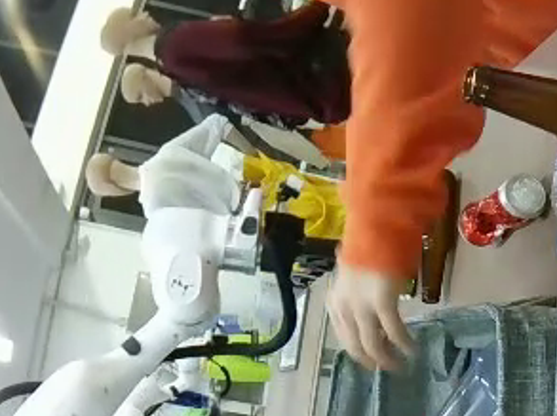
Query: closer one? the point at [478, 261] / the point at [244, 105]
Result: The point at [478, 261].
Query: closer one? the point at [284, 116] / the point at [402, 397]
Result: The point at [402, 397].
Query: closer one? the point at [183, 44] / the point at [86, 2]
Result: The point at [183, 44].
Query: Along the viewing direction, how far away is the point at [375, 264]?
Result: About 0.57 m.
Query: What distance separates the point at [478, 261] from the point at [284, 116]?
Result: About 1.58 m.
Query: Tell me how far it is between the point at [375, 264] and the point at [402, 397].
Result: About 0.27 m.
